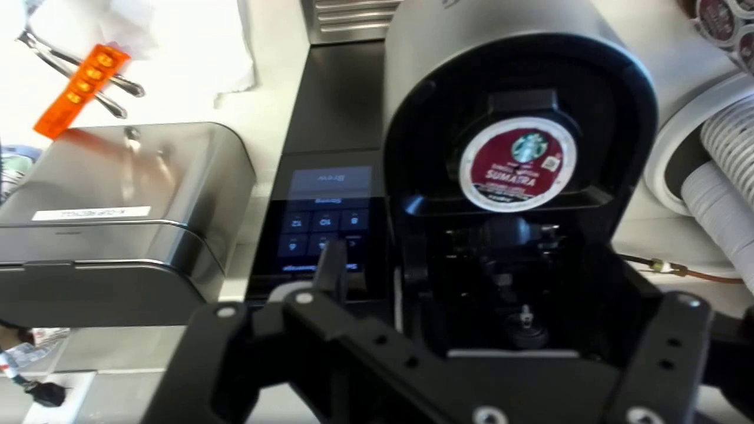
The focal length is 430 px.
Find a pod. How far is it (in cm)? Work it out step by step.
Location: (517, 165)
Endpoints: (458, 164), (576, 164)
Apparent size = 576 - 458 = 118 px
Real size ≈ 5.1 cm
Depth = focal length · real size / apparent size = 430 · 5.1 / 118 = 18.6 cm
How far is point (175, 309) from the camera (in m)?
0.452
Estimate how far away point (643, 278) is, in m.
0.129
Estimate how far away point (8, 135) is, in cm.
56.1
